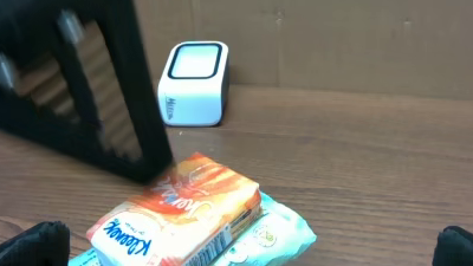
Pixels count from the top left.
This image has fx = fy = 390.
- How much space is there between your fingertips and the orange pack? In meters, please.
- 0.093 m
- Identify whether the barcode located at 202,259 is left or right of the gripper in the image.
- left
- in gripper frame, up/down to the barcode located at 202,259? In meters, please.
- down 0.067 m
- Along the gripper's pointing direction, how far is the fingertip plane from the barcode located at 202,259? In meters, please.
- 0.058 m
